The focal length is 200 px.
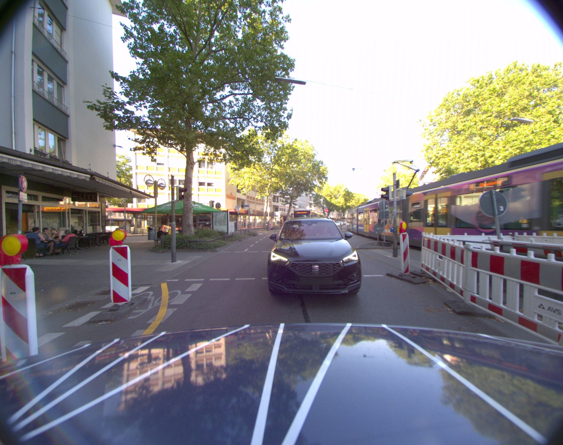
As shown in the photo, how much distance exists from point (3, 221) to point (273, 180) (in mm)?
24972

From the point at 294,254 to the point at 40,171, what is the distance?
30.4 ft

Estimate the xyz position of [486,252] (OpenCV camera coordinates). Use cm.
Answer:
(410, 55, 397)

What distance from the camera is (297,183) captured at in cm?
4968

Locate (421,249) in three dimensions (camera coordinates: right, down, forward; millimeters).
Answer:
(3301, 580, 4703)

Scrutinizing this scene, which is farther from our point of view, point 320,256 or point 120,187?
point 120,187

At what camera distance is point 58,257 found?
8967 millimetres

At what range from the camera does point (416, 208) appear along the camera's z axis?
9.76 m

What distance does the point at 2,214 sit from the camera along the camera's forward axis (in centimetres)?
800

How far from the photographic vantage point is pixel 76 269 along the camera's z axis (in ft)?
22.9

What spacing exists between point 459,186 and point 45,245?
55.8ft

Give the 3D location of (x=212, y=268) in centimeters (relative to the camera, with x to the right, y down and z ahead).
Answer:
(-257, 161, 729)

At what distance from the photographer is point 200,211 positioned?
1370 cm

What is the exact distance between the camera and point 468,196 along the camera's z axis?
23.0 feet

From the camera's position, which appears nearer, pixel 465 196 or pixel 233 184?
pixel 465 196

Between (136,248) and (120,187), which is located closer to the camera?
(120,187)

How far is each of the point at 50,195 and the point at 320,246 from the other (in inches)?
579

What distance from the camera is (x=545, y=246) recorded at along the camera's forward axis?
14.3 ft

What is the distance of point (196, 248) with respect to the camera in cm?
1024

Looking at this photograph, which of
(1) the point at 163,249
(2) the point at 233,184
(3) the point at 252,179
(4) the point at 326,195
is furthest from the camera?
(4) the point at 326,195

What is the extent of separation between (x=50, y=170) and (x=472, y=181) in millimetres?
15091

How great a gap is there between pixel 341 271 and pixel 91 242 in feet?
49.5

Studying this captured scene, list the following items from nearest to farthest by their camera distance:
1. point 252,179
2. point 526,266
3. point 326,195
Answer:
point 526,266 → point 252,179 → point 326,195
